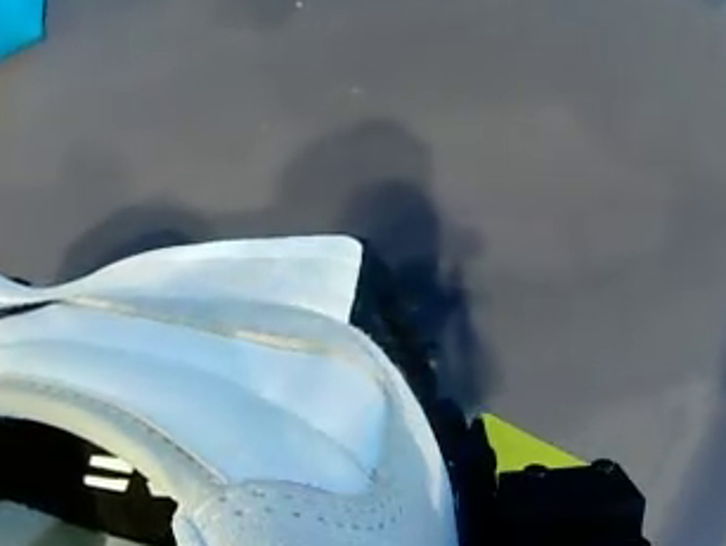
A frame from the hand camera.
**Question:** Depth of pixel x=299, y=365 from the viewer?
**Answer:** 80 mm

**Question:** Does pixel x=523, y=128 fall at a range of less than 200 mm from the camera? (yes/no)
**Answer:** no

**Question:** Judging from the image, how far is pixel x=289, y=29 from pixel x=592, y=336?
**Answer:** 337 mm

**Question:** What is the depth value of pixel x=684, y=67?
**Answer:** 336 mm

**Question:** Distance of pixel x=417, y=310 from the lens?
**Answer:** 365 mm

